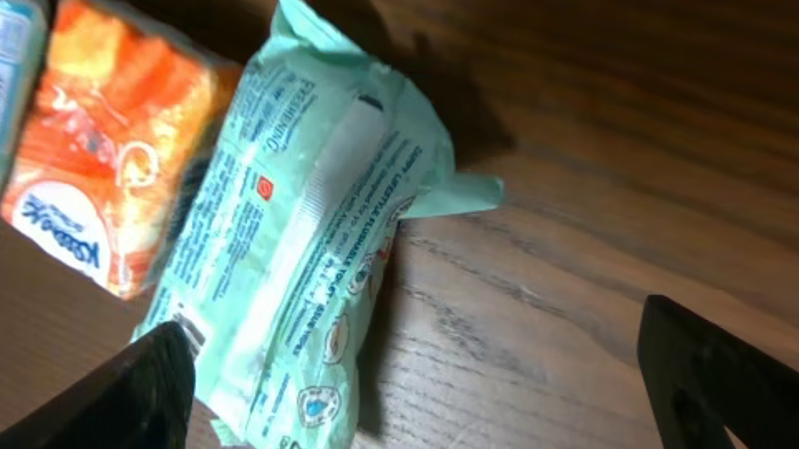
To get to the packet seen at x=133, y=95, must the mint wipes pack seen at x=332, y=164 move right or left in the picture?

Left.

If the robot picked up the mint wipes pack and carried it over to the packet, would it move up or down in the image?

Up.

